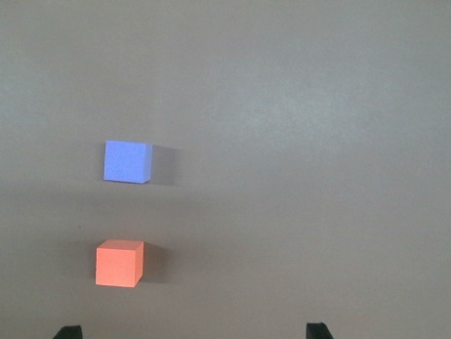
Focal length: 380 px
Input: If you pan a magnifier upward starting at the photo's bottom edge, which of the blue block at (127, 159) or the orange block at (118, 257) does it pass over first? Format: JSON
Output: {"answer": "the orange block"}
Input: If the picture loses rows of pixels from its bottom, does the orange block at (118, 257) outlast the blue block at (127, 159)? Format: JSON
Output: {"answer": "no"}
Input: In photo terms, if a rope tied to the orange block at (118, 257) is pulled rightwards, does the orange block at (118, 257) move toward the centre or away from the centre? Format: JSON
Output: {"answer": "toward the centre"}
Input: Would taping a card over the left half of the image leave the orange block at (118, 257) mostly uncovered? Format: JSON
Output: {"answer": "no"}
